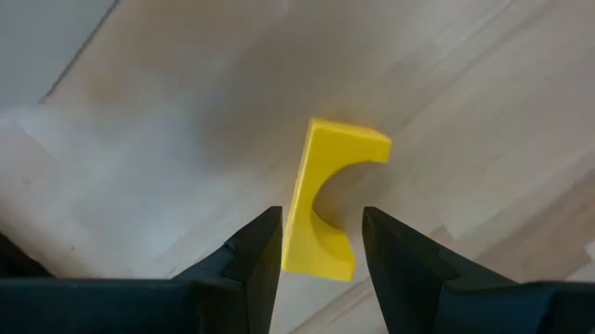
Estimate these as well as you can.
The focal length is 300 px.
### Up or down from the gripper's aim in the wrist cam: how far to the yellow arch block at (344, 145)?
26 millimeters up

### how far is the yellow arch block at (344, 145) off the gripper centerline, left or right?
6 millimeters right

### how far away is the yellow arch block at (344, 145) from the camera in this shot
109 millimeters

